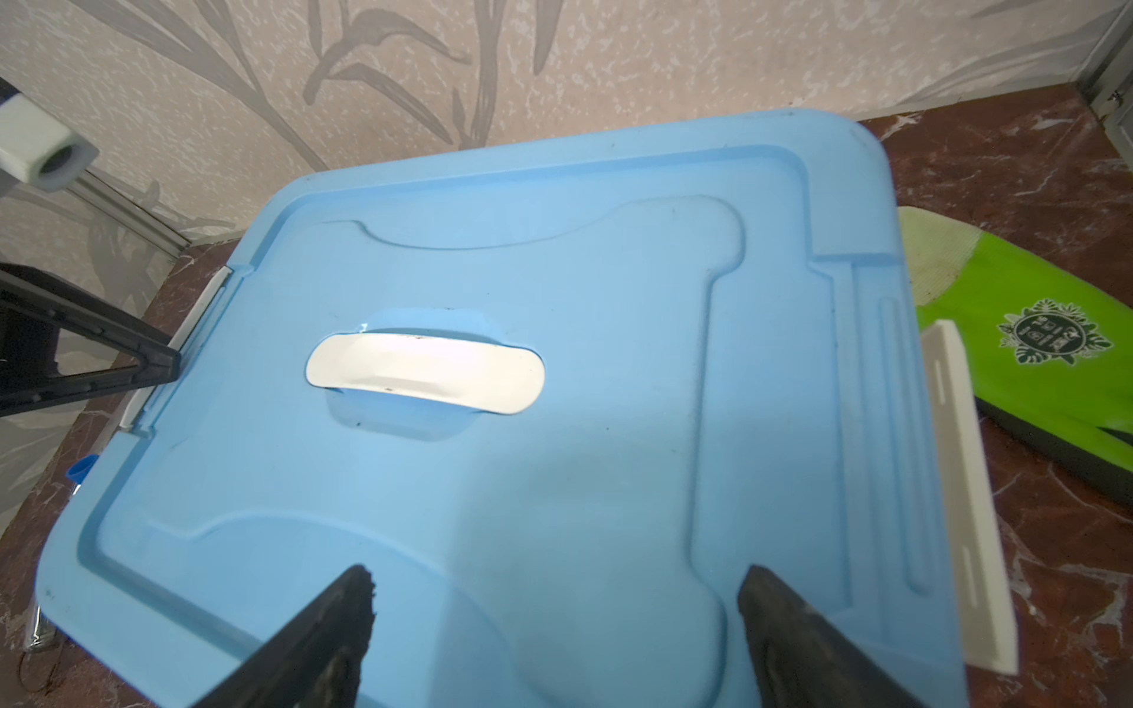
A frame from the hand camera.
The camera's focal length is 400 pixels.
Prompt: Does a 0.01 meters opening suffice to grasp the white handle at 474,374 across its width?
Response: no

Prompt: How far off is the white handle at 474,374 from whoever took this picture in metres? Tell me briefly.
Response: It's about 0.149 meters away.

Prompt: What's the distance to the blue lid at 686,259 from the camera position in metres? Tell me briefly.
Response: The camera is 0.145 meters from the blue lid at 686,259.

